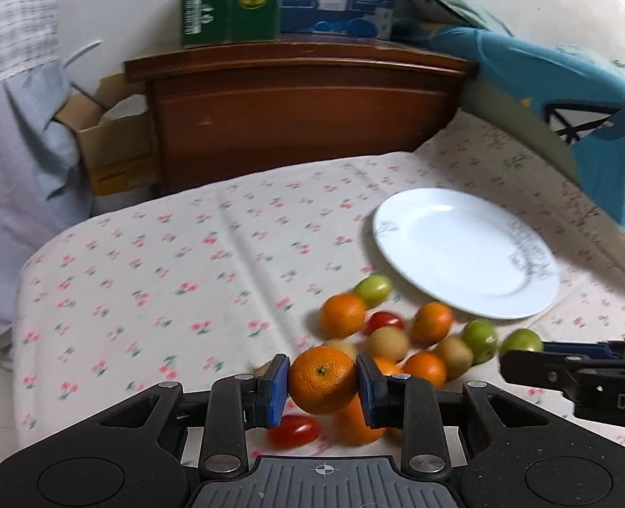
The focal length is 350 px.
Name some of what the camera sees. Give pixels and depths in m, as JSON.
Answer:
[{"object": "cherry-print cloth", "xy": [161, 282], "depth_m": 0.284}, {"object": "cardboard box", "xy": [106, 141], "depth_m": 0.481}, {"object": "wooden headboard", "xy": [297, 109], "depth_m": 0.437}, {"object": "blue pillow", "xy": [572, 109], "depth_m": 0.308}, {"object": "orange mandarin", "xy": [322, 379], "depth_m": 0.127}]

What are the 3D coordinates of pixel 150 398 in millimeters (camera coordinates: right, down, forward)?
(-47, 40, 85)

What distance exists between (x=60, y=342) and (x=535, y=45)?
63.6 centimetres

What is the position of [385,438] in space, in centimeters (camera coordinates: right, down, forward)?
(4.4, 11.2, 18.8)

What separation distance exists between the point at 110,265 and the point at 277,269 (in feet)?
0.54

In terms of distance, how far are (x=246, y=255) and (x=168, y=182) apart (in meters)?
0.22

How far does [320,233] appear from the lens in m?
0.35

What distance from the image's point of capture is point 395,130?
1.637ft

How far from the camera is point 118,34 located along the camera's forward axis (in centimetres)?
58.8

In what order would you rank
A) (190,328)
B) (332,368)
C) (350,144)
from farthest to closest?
(350,144), (190,328), (332,368)

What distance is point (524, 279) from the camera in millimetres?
304

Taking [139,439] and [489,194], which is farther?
[489,194]

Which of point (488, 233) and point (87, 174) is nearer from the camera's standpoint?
point (488, 233)

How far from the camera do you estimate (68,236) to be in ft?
1.04

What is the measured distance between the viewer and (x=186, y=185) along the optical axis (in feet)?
1.50

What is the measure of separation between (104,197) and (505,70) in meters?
0.68

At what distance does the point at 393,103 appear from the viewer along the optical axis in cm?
46.8

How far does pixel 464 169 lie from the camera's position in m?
0.46
